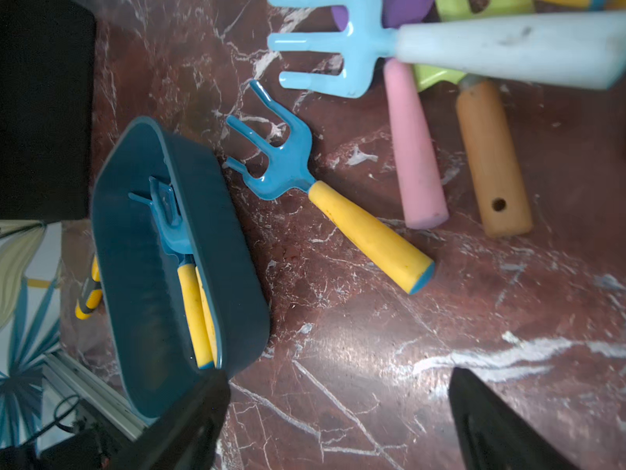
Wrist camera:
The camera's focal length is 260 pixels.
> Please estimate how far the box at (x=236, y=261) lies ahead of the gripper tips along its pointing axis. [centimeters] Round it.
14 centimeters.
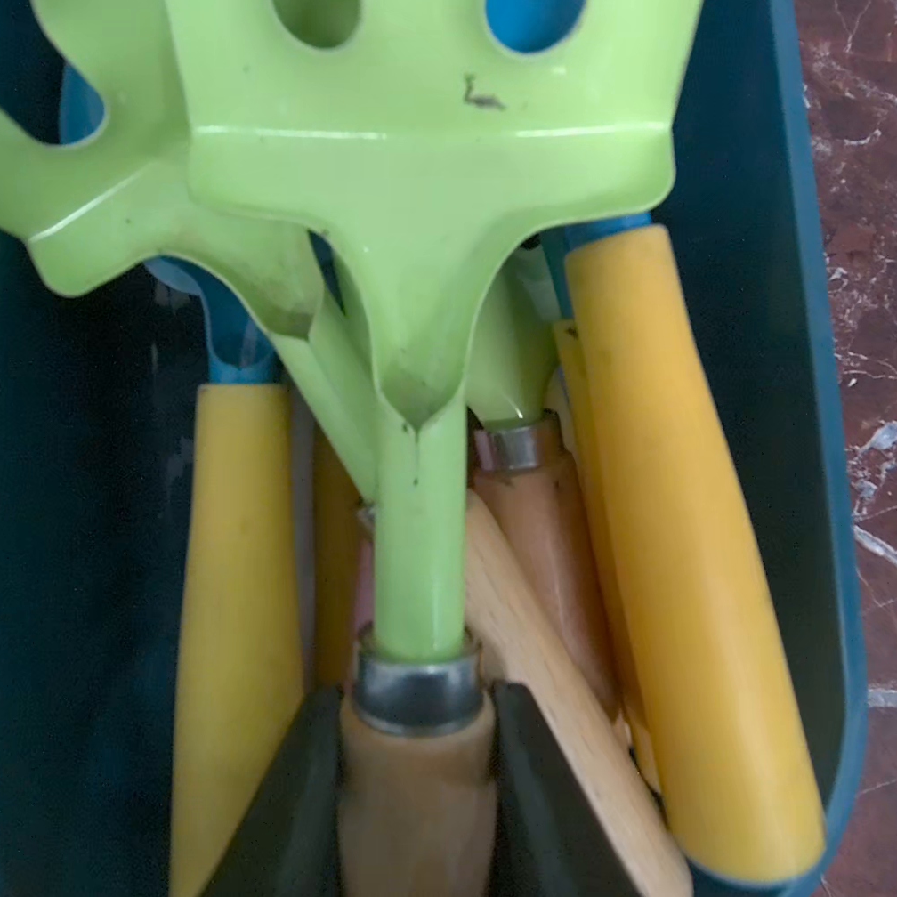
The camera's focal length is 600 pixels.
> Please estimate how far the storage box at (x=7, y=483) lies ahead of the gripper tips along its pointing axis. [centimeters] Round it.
2 centimeters.
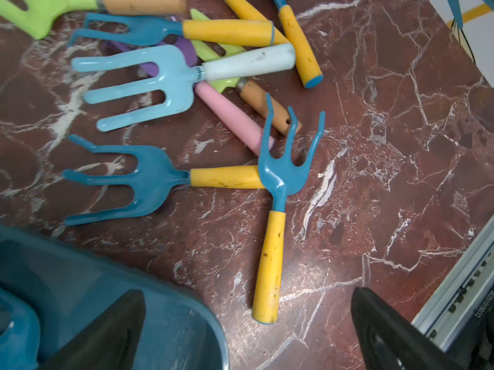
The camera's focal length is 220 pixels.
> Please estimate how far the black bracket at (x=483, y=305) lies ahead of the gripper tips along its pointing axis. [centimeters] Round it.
12 centimeters.
